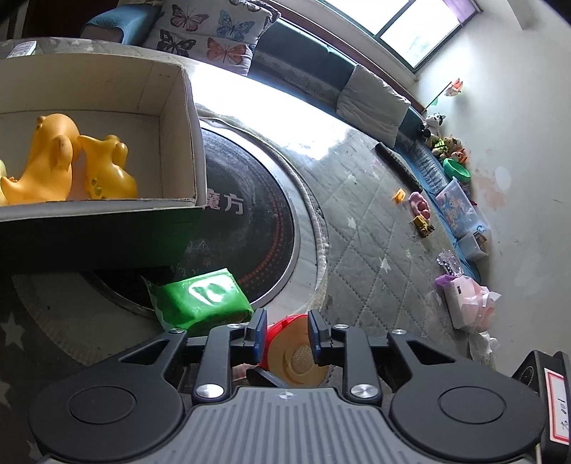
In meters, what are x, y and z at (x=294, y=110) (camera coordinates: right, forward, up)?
(0.013, 0.448, 0.263)

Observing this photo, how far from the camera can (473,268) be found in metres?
1.542

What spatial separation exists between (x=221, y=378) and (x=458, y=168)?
7.520 ft

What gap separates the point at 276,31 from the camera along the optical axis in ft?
3.968

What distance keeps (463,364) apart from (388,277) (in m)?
0.268

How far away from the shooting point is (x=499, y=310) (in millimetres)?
1433

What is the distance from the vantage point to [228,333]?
97 mm

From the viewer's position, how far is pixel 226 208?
0.242 meters

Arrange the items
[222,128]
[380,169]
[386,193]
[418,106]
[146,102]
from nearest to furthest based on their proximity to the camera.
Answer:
1. [146,102]
2. [222,128]
3. [386,193]
4. [380,169]
5. [418,106]

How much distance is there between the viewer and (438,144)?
6.244 feet

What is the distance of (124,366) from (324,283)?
0.695 feet

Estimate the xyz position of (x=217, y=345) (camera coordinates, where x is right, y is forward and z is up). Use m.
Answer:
(-0.024, 0.086, -0.033)

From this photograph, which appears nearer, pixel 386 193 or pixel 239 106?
pixel 239 106

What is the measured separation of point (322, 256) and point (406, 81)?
2.848 meters

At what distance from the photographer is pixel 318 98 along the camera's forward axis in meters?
1.614

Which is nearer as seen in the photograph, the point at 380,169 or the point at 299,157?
the point at 299,157

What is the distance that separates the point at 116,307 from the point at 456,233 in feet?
6.425

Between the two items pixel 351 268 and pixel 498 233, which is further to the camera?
pixel 498 233

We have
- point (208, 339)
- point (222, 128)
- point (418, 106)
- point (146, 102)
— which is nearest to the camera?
point (208, 339)

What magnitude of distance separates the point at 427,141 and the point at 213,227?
2350mm

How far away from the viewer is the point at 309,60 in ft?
4.619

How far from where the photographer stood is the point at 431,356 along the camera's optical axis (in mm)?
76

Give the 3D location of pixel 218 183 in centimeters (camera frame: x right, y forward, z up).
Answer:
(-6.9, 25.3, 6.7)
